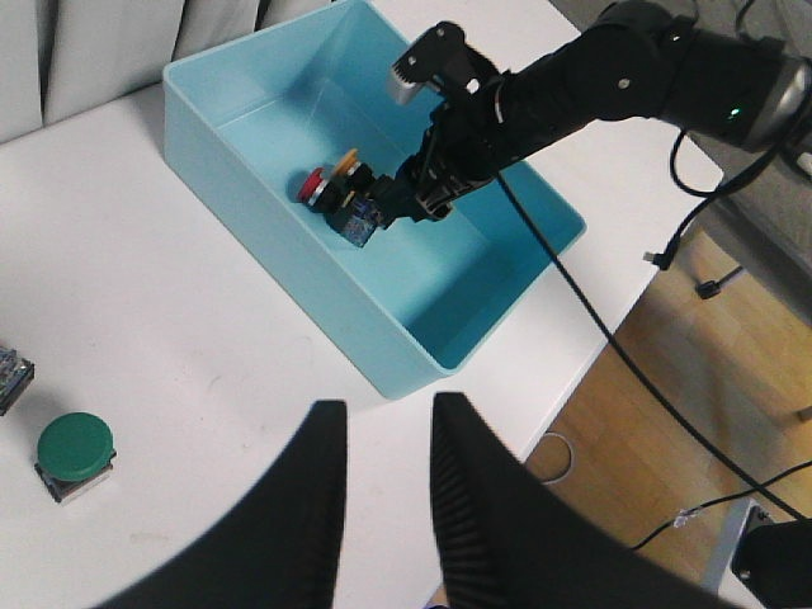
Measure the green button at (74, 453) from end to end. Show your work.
Actual size ≈ 3.7 cm
Endpoints: (74, 414), (74, 481)
Apparent size = 481 - 414 = 67 px
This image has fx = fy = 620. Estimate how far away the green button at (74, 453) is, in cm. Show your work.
Distance = focal length * actual size / apparent size = 620 * 3.7 / 67 = 34.2 cm
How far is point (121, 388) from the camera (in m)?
0.448
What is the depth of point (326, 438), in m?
0.100
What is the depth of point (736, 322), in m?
1.968
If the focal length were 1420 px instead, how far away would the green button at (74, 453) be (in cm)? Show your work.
Distance = focal length * actual size / apparent size = 1420 * 3.7 / 67 = 78.4 cm
